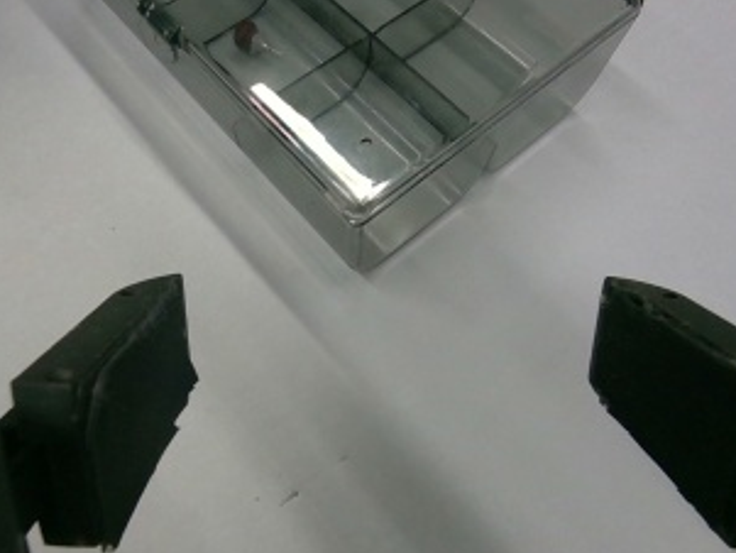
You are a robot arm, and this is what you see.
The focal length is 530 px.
does the camera sit more than 5 inches from the point at x=326, y=329 Yes.
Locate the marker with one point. Not visible.
What's the camera's distance to the point at x=732, y=407? Around 2.8 inches.
Give me the range from the camera to the box at pixel x=380, y=79. Around 8.2 inches.
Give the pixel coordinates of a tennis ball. Not in frame.
